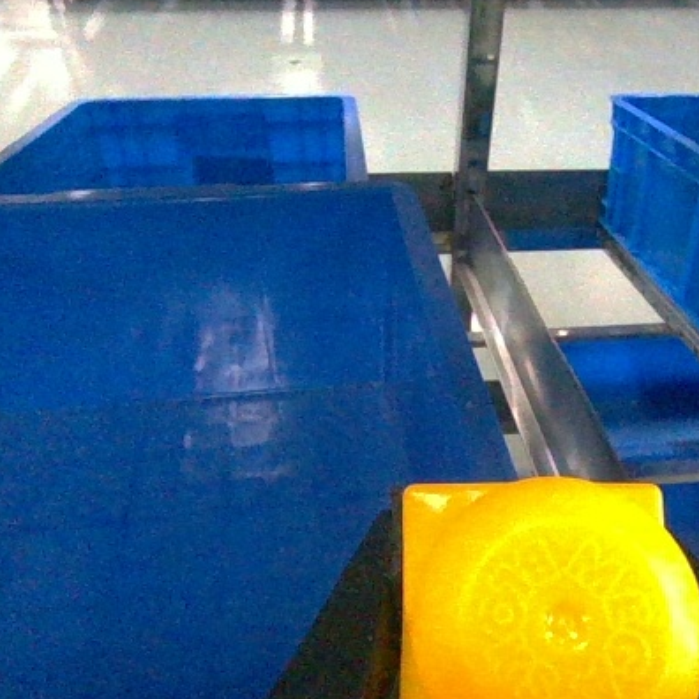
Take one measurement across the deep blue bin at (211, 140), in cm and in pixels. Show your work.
Actual span ≈ 34.5 cm
Endpoints: (6, 149), (358, 135)
Span in pixels = √((358 − 6)² + (149 − 135)²) = 352 px
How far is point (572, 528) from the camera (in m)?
0.067
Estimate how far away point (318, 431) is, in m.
0.538
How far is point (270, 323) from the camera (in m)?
0.540
